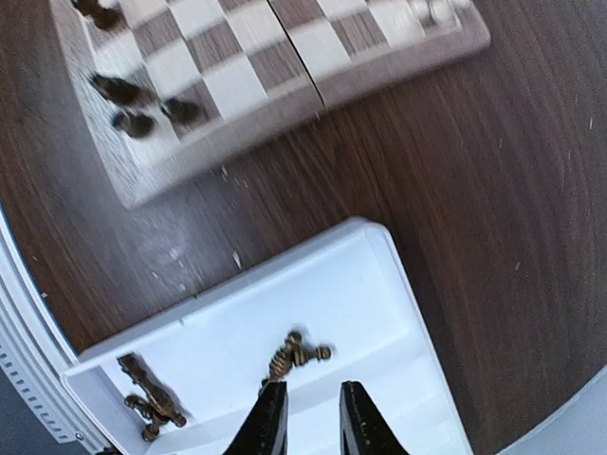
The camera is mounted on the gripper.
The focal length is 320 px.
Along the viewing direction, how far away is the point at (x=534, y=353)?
258 mm

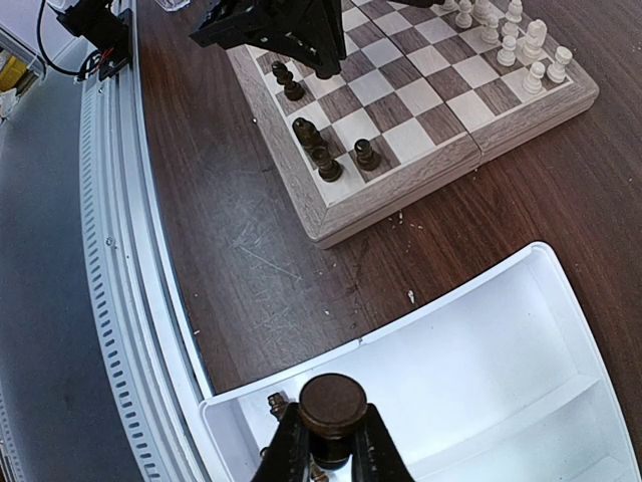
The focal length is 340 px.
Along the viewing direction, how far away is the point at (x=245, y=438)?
238 mm

